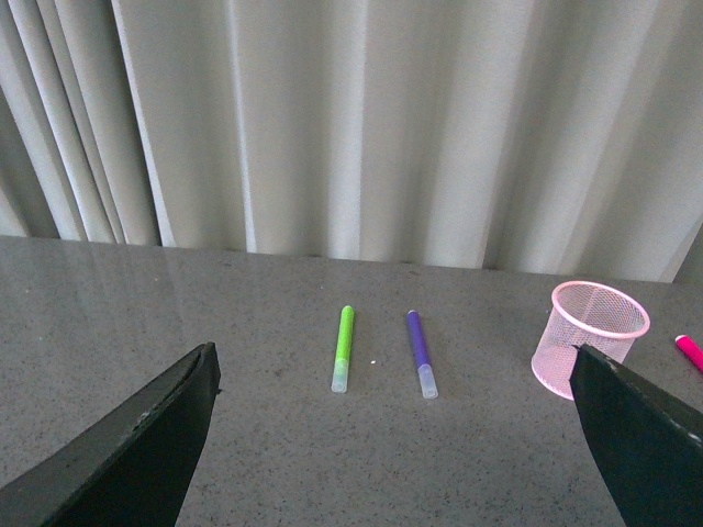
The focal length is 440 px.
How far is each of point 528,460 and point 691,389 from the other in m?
0.231

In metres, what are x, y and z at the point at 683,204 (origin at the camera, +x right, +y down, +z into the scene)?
(0.464, -0.091, 0.605)

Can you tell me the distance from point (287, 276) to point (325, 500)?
1.152ft

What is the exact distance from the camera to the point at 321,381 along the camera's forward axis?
0.464m

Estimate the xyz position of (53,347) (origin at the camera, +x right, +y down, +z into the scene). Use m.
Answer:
(-0.340, 0.088, 0.496)

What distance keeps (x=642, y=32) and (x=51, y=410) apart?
0.737 meters

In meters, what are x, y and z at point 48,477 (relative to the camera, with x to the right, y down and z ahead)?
(-0.043, 0.029, 0.061)

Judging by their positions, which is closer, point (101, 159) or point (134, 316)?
point (134, 316)

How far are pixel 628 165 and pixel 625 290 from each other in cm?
18.1

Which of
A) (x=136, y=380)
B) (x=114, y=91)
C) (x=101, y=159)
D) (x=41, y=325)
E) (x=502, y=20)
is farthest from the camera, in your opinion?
(x=101, y=159)

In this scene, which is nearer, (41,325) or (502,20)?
(502,20)

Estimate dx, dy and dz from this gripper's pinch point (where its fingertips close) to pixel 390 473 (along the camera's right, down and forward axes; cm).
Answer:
(2.5, 15.3, 27.1)

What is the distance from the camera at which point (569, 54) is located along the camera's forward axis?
53.5cm

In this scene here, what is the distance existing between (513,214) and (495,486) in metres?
0.422

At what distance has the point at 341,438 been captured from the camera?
40.2 centimetres

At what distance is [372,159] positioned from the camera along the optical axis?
59.4 centimetres

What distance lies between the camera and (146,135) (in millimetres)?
584

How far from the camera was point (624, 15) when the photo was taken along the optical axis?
48.5cm

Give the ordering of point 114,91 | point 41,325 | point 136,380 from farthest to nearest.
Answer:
point 114,91 > point 41,325 > point 136,380

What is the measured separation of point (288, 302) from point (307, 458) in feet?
0.793

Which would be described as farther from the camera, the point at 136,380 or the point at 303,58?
the point at 303,58

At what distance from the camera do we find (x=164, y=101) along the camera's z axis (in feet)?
1.879

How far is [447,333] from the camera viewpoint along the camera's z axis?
0.541m

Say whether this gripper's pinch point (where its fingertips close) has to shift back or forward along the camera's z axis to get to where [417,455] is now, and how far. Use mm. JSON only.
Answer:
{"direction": "forward", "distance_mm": 289}

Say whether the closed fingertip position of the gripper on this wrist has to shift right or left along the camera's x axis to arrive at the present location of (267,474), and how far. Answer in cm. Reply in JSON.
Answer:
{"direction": "left", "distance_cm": 7.9}

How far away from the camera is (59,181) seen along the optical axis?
0.650 metres

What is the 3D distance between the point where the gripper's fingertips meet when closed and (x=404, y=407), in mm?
358
